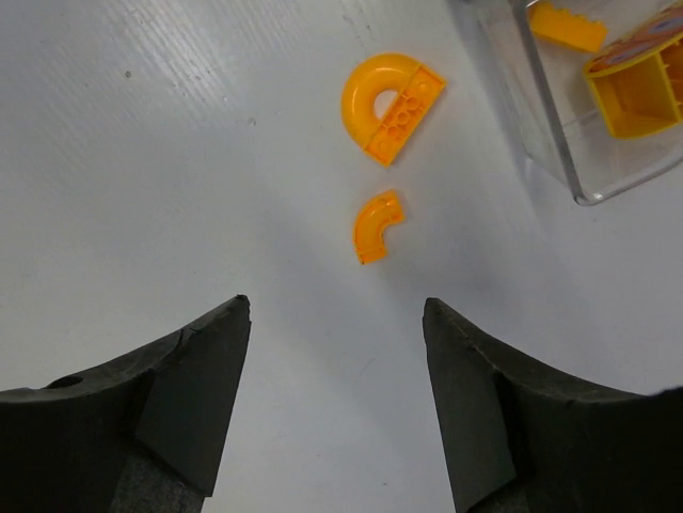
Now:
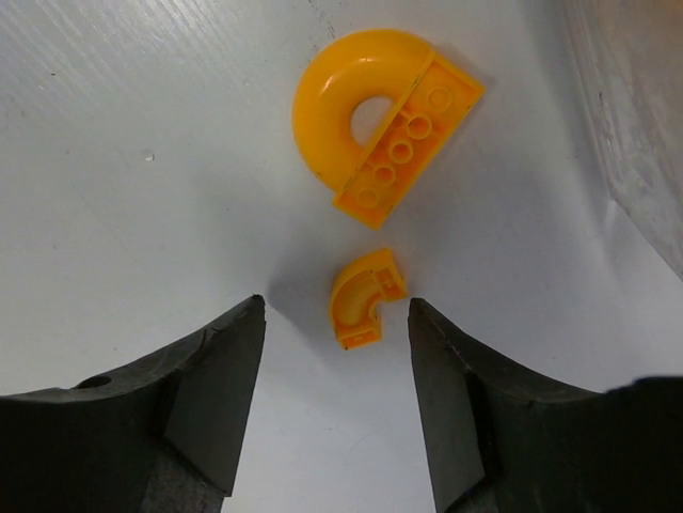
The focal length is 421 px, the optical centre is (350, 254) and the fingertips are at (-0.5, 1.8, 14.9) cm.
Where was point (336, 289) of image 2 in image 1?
[359, 215]
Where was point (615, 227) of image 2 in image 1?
[532, 176]
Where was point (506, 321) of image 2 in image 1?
[471, 248]
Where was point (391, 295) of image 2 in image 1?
[396, 221]
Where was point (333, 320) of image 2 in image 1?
[355, 239]
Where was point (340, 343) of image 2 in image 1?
[359, 258]
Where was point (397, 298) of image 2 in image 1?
[400, 223]
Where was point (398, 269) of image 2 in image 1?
[400, 206]
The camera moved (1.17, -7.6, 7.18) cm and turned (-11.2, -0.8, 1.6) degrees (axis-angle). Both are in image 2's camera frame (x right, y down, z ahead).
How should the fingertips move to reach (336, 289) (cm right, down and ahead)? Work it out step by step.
Match in image 1: (359, 215)
Lens distortion: small
Corrected for the turn = (359, 215) rotated by (11.2, 0.8, -1.6) degrees = (363, 129)
Disparity in y = 129 - 289 = -160 px
Pixels from centre = 129 - 254 = -125 px
Depth = (focal length * move down - pixels from centre * move ahead) / disparity = (421 * (-7.6) - (-125) * 7.18) / (-160) = (-3199.6 - (-897.5)) / (-160) = -2302.1 / (-160) = 14.4 cm
Right of the camera = (x - centre x) * depth / focal length = (336 - 350) * 14.4 / 421 = -0.5 cm
Down from the camera = (y - centre y) * depth / focal length = (289 - 254) * 14.4 / 421 = 1.2 cm
Offset = (right, down, depth) - fingertips = (-0.5, 1.2, 14.4) - (-0.5, 1.8, 14.9) = (0.0, -0.6, -0.5) cm
If I closed now, would that point be between the fingertips? yes
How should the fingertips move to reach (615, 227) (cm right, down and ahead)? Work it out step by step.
Match in image 1: (532, 176)
Lens distortion: small
Corrected for the turn = (532, 176) rotated by (11.2, 0.8, -1.6) degrees = (547, 80)
Disparity in y = 80 - 227 = -147 px
Pixels from centre = 80 - 254 = -174 px
Depth = (focal length * move down - pixels from centre * move ahead) / disparity = (421 * (-7.6) - (-174) * 7.18) / (-147) = (-3199.6 - (-1249.32)) / (-147) = -1950.28 / (-147) = 13.3 cm
Right of the camera = (x - centre x) * depth / focal length = (615 - 350) * 13.3 / 421 = 8.4 cm
Down from the camera = (y - centre y) * depth / focal length = (227 - 254) * 13.3 / 421 = -0.9 cm
Offset = (right, down, depth) - fingertips = (8.4, -0.9, 13.3) - (-0.5, 1.8, 14.9) = (8.9, -2.7, -1.6) cm
If I closed now, would that point be between the fingertips? no
